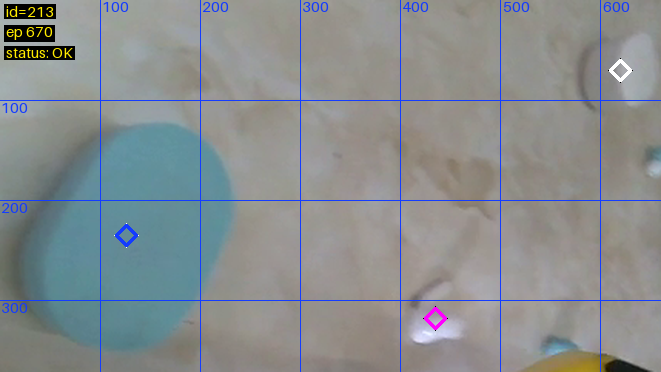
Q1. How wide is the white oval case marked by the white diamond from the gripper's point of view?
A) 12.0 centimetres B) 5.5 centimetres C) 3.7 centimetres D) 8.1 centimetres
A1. C

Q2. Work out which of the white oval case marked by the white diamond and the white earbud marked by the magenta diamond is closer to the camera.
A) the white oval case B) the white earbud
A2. B

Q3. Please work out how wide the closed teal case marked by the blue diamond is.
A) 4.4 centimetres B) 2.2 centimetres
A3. A

